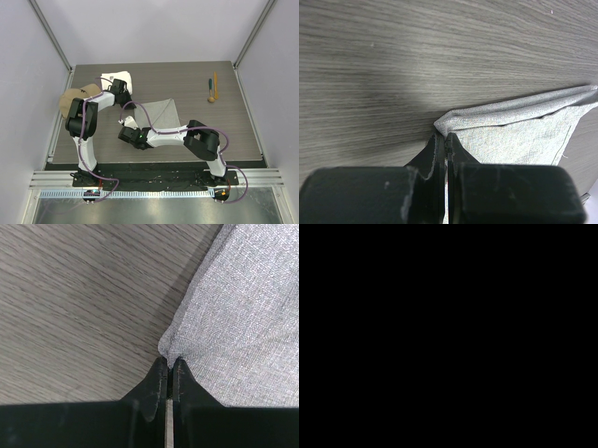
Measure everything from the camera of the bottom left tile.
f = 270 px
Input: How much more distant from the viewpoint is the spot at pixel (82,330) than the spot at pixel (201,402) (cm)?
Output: Approximately 6.3cm.
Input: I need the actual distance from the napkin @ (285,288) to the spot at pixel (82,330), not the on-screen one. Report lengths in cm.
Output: Approximately 11.3cm.
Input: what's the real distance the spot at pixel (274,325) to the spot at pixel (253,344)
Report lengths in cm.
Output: Approximately 1.6cm.
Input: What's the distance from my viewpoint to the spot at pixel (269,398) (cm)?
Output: Approximately 16.0cm.
